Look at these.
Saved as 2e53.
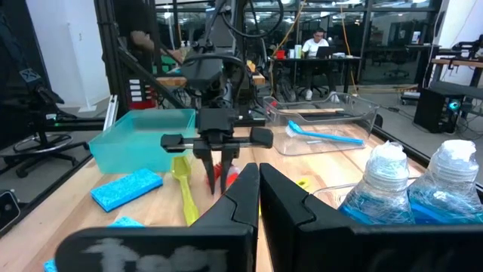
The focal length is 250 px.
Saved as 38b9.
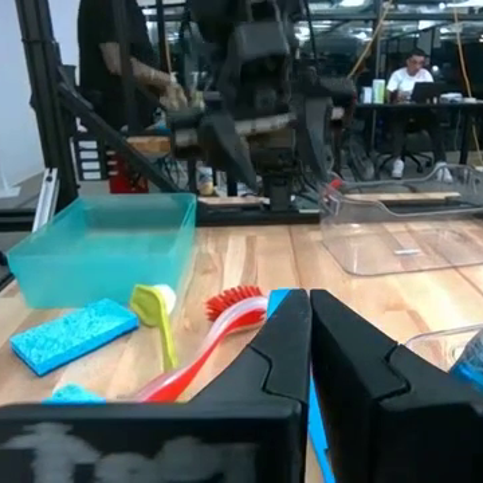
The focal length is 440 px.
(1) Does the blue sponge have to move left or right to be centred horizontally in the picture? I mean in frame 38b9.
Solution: right
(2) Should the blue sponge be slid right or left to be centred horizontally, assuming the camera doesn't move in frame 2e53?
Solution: right
